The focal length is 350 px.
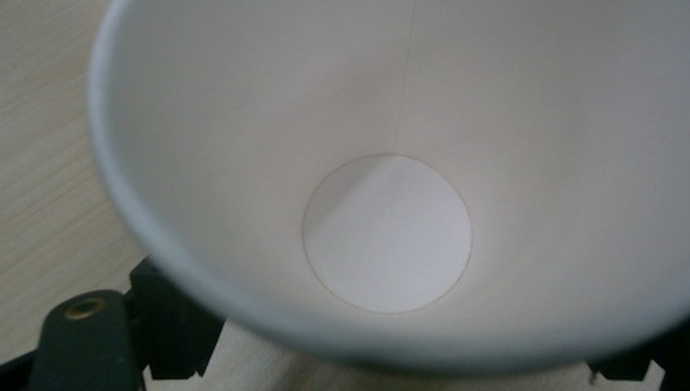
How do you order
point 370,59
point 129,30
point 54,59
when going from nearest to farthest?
point 129,30 < point 370,59 < point 54,59

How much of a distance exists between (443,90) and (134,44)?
8.0 cm

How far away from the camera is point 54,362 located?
0.174ft

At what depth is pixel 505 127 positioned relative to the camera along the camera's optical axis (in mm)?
97

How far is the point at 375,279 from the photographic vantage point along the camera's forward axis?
0.124 meters

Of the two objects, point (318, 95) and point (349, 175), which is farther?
point (349, 175)

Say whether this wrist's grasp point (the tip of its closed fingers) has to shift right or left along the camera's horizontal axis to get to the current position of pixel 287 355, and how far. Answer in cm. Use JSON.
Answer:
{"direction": "left", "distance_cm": 2.9}

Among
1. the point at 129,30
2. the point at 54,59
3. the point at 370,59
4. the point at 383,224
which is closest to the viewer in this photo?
the point at 129,30

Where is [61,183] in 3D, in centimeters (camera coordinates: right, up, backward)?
(-12.2, 0.5, -15.0)

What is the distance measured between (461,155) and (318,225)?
0.055 m

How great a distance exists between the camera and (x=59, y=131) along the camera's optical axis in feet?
0.527

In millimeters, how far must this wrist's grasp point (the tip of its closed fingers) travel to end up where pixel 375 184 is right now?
25

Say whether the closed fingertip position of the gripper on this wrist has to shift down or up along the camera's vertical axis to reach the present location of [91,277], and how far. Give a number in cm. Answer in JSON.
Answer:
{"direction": "down", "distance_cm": 2.4}

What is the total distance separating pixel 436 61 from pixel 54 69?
7.52 inches

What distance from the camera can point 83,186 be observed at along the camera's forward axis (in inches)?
5.86

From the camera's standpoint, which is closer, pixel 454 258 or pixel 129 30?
pixel 129 30

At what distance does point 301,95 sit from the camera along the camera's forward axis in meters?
0.101

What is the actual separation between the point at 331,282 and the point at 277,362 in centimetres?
3.2

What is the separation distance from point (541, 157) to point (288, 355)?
0.322 feet

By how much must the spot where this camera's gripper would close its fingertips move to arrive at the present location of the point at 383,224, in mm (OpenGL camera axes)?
(4, -3, -16)

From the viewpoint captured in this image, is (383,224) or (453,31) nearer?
(453,31)

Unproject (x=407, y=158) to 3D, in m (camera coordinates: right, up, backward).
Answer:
(0.024, 0.014, -0.137)

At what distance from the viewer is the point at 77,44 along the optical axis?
0.183 metres

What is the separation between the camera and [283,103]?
9.9cm

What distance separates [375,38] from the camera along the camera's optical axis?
0.097 meters

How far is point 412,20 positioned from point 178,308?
8.9cm

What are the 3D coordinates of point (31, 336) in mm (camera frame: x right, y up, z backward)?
(-111, -50, -125)
